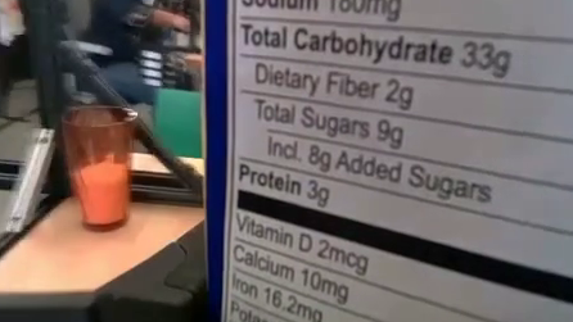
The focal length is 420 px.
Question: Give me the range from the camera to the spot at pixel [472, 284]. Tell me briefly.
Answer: Relative to the camera, the spot at pixel [472, 284] sits at a depth of 0.053m.

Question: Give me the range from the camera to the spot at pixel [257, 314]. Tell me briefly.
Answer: Relative to the camera, the spot at pixel [257, 314] sits at a depth of 0.068m.

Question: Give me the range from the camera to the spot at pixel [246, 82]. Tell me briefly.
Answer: Relative to the camera, the spot at pixel [246, 82] sits at a depth of 0.061m.

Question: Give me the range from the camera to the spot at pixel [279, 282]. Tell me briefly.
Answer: Relative to the camera, the spot at pixel [279, 282] sits at a depth of 0.065m.

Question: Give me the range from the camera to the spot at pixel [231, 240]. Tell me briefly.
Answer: Relative to the camera, the spot at pixel [231, 240] sits at a depth of 0.067m.

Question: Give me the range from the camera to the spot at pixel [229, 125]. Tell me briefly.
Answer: Relative to the camera, the spot at pixel [229, 125] sits at a depth of 0.063m.

